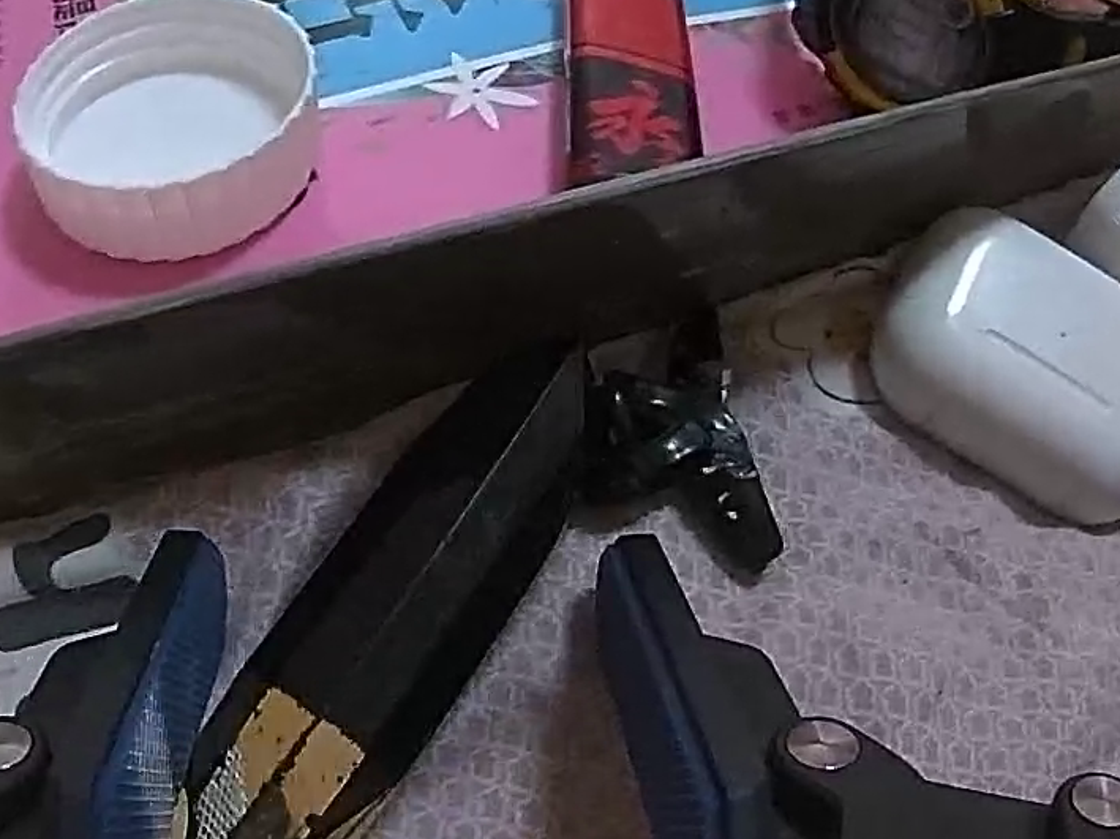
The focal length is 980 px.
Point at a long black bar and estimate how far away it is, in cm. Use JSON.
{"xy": [419, 566], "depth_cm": 11.3}
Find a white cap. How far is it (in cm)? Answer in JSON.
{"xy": [166, 130], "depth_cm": 15.2}
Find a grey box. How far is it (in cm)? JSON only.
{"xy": [277, 327], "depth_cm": 11.6}
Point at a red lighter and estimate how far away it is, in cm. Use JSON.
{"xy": [627, 57], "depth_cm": 16.0}
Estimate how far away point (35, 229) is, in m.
0.152
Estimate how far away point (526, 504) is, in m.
0.121
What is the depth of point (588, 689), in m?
0.118
